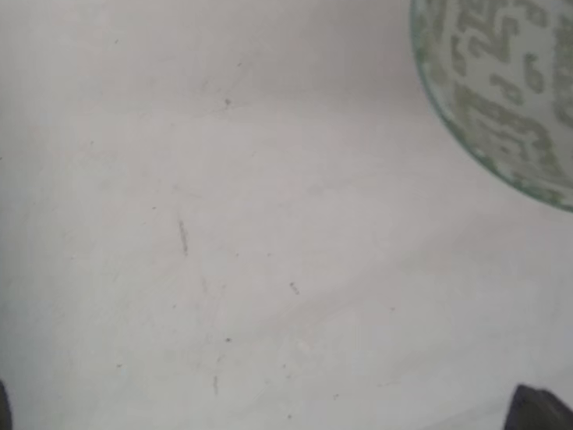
camera to the point at x=308, y=314 distance pls Answer: 22.9 centimeters.
How much distance separates the camera from the point at x=175, y=233? Answer: 23.5 centimeters.
Compute the norm of the vector from the point at x=140, y=242 to the point at x=175, y=233. Answer: 1.7 centimeters.
How much distance separates the camera from the point at x=140, y=242? Answer: 23.7 centimeters.
How far back from the lens is the point at x=412, y=258? Answer: 22.4 centimeters.
What's the z-distance of the point at x=472, y=254 from the camera? Answer: 22.1 centimeters.
How much is the distance from the point at x=472, y=254 to the point at x=227, y=215? Answer: 10.2 centimeters.
